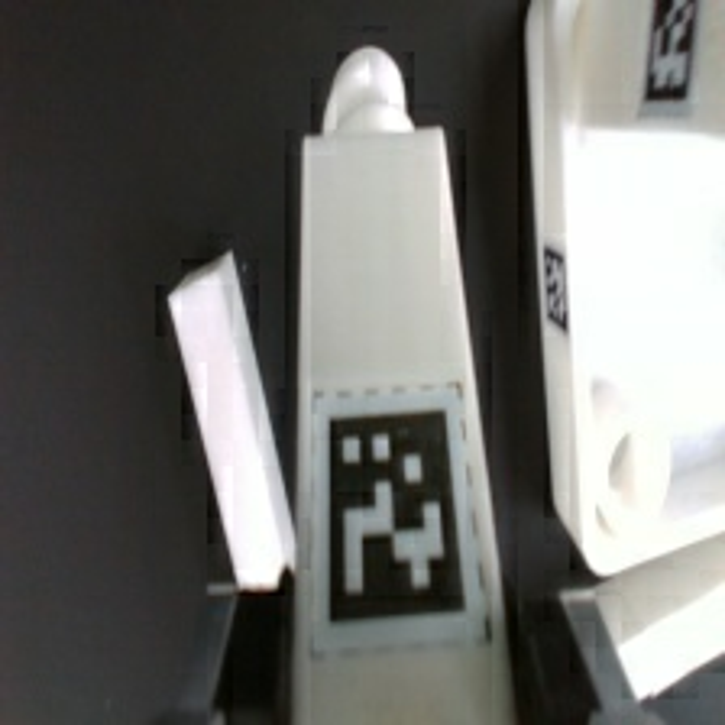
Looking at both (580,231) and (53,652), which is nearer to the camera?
(580,231)

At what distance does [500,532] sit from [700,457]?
0.103m

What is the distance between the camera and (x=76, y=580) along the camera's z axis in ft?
0.797

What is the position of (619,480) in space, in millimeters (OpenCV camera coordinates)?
(117, 32, 239)

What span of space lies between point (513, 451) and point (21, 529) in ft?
0.767

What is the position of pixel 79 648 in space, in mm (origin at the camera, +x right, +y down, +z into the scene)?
(-139, 80, 248)

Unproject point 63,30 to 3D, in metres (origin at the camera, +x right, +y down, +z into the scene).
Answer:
(-0.124, -0.075, 0.209)

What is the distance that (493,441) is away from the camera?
0.252m

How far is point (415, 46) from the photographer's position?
0.222 m

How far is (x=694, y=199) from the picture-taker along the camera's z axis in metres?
0.240

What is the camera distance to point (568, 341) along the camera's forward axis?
0.222m

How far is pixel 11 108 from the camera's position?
212 millimetres

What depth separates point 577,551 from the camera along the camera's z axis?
264 millimetres

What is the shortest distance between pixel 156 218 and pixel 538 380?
18.1cm

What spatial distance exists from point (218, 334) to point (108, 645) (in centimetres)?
11.7

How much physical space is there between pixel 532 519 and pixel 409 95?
0.438 ft

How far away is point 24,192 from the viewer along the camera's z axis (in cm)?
21.7

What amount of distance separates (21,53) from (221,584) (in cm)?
15.5

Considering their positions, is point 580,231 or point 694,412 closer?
point 580,231

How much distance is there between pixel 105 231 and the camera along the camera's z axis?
0.728 ft
